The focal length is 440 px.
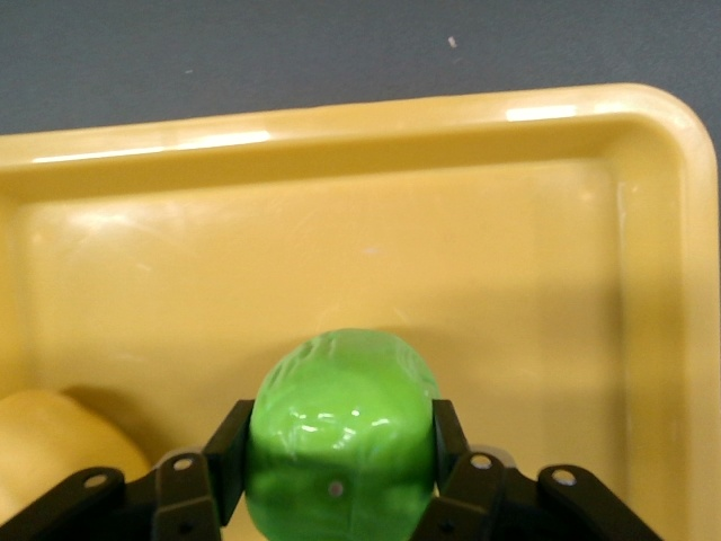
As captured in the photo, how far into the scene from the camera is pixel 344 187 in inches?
7.86

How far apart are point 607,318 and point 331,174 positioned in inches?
5.65

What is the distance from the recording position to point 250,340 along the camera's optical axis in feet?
0.671

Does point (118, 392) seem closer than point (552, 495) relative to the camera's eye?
No

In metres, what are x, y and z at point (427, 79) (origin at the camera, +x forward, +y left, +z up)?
(0.196, -0.029, 0.087)

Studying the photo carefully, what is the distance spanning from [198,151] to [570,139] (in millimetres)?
154

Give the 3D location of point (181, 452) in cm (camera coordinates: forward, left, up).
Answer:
(12.0, 5.0, -5.0)

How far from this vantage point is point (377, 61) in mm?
195

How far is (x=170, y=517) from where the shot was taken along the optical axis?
0.086m

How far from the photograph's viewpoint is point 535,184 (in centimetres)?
19.8

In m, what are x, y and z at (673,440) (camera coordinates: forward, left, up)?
(0.185, -0.133, -0.072)

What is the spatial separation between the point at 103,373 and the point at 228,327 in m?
0.065

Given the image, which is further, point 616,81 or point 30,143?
point 616,81

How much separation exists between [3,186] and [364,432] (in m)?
0.180

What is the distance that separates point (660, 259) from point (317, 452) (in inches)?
6.33

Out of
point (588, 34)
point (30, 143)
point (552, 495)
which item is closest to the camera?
point (552, 495)

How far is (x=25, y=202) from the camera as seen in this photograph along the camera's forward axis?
197 millimetres

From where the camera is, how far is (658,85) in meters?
0.195

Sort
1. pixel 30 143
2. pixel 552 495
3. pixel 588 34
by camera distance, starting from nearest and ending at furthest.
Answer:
pixel 552 495
pixel 30 143
pixel 588 34

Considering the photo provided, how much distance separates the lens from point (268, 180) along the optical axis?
198mm

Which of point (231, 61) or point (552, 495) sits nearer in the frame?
point (552, 495)

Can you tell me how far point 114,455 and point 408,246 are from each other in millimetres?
152

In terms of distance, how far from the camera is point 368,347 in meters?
0.160
